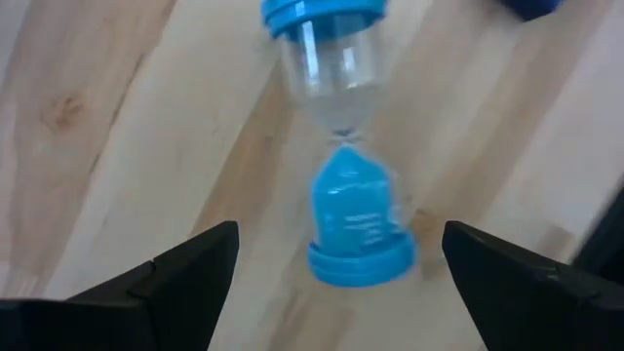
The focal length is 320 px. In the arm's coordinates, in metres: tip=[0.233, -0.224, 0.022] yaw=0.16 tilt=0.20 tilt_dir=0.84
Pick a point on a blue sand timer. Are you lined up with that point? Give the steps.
Blue sand timer: pixel (350, 185)
Spot straight below the gripper: (344, 233)
Error right in the picture ≈ 0.001 m
Error up in the picture ≈ 0.018 m
Picture right, in the arm's axes = (cos(yaw), sin(yaw)) = (cos(0.16), sin(0.16)) = (0.987, 0.159)
Picture up, in the arm's axes = (-sin(yaw), cos(yaw)) = (-0.159, 0.987)
Move = error right × picture right + error up × picture up = 0.001 × (0.987, 0.159) + 0.018 × (-0.159, 0.987) = (-0.002, 0.018) m
Goal = tip + move = (0.233, -0.224) + (-0.002, 0.018) = (0.231, -0.206) m
Distance to move = √((-0.002)² + 0.018²) = 0.018 m
Lined up (within 0.02 m)? 0.018 < 0.02, so yes
